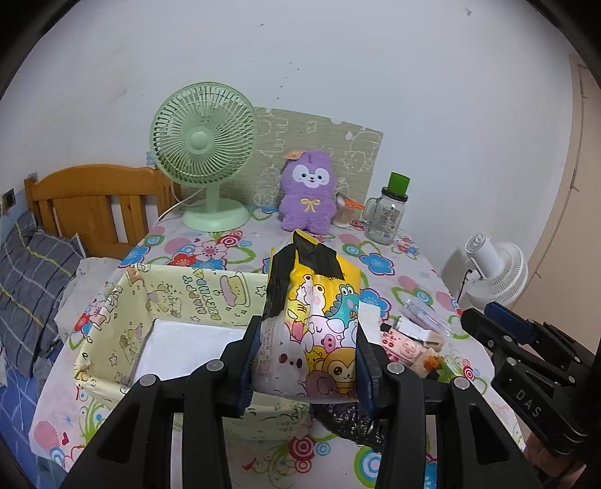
Between point 458,259 and point 468,129, which is nearer the lens? -> Looking at point 468,129 and point 458,259, the camera sits closer to point 468,129.
What's the distance to point 210,251 from the camera position? No need to be exact. -> Looking through the camera, point 210,251 is about 0.43m away.
the camera and point 364,185 more than 0.3m apart? -> yes
Would you say point 317,393 lies more than 0.04m from where the camera is? -> yes
